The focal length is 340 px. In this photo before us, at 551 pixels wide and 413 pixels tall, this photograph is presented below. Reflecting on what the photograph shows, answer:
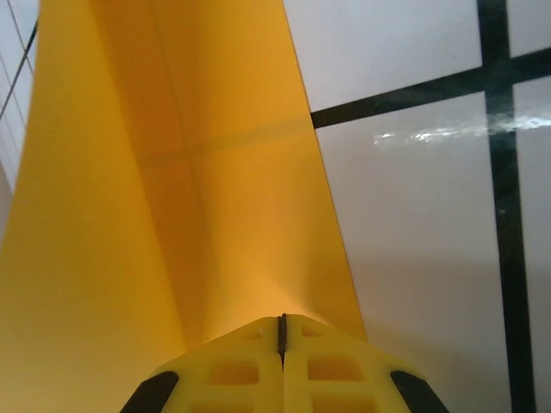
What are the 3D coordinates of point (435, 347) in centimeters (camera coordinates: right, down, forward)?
(3.7, 3.2, 7.8)

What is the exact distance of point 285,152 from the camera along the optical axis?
9.5 cm

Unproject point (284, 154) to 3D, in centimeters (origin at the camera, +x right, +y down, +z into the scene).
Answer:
(0.3, -1.6, 9.5)

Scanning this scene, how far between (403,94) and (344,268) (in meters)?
0.046

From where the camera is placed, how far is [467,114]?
0.198ft

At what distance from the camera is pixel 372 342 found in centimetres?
9.2

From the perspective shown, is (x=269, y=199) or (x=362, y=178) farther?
(x=269, y=199)

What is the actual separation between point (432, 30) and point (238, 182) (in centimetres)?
7.1

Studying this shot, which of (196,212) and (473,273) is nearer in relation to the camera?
(473,273)

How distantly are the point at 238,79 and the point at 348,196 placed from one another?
0.048m

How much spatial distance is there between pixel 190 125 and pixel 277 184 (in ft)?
0.143

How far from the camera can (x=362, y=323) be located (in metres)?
0.092

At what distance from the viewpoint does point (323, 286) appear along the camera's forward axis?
0.099 metres

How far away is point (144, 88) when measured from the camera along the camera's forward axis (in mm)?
126

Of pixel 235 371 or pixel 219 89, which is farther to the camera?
pixel 219 89

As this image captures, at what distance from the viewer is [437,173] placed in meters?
0.067

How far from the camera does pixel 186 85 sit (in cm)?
11.6

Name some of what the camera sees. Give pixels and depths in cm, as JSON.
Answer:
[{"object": "sheet", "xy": [215, 172], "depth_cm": 12.0}]
